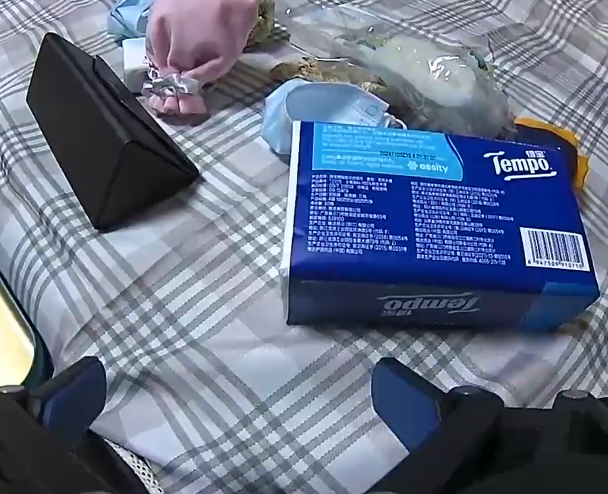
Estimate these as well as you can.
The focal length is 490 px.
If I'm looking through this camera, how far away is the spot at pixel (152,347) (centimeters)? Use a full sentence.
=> The camera's distance to the spot at pixel (152,347) comes out to 24.9 centimeters.
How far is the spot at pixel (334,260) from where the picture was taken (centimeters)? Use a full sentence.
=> The camera sees the spot at pixel (334,260) at a depth of 20.8 centimeters.
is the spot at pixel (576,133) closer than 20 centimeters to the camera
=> No.
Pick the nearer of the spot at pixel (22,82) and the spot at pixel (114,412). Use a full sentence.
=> Between the spot at pixel (22,82) and the spot at pixel (114,412), the one more in the foreground is the spot at pixel (114,412).
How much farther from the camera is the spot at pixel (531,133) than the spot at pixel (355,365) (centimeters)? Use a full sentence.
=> Taking the spot at pixel (355,365) as the reference, the spot at pixel (531,133) is farther away by 4.3 centimeters.
